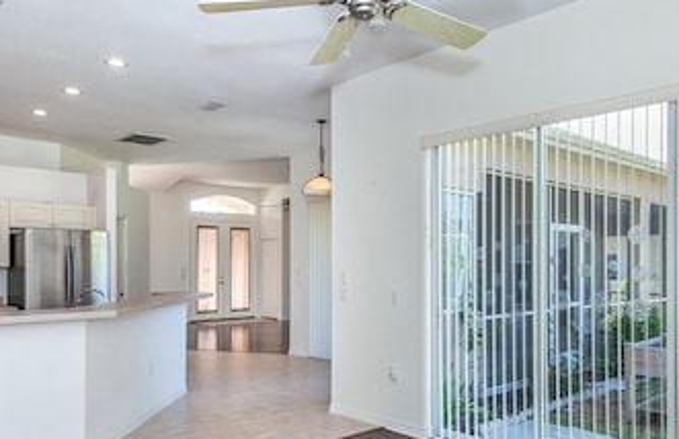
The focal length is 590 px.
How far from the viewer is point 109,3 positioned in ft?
11.9

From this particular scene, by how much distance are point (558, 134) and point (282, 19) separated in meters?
1.87

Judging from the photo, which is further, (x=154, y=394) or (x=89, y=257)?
(x=89, y=257)

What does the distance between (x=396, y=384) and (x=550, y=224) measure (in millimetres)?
1753

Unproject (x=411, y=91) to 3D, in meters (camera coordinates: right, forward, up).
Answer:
(0.55, 4.69, 0.96)

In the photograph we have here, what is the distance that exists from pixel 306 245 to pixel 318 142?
175 centimetres

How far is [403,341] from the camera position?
15.0ft

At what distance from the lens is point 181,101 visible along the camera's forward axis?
5.68 metres

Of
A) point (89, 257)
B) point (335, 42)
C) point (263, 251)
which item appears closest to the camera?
point (335, 42)

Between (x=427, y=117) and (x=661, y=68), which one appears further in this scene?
(x=427, y=117)

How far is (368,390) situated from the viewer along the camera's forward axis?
15.9 ft

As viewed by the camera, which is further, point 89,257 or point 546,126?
point 89,257

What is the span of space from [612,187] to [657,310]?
0.76 meters

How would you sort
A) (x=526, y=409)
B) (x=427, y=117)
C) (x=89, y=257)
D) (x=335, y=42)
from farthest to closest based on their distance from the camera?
(x=89, y=257), (x=427, y=117), (x=526, y=409), (x=335, y=42)

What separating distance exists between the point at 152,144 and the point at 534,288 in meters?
5.54

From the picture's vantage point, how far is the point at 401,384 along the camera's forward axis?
15.0ft

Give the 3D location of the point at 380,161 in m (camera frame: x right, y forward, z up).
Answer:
(0.33, 4.91, 0.46)

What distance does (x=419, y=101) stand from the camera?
463 cm

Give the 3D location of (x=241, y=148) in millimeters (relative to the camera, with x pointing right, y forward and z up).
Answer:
(-1334, 8063, 917)

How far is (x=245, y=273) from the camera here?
13451 millimetres

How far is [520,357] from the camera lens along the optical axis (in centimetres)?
387

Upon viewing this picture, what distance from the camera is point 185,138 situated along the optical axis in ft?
24.1

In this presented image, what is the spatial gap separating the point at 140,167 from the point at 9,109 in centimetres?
446
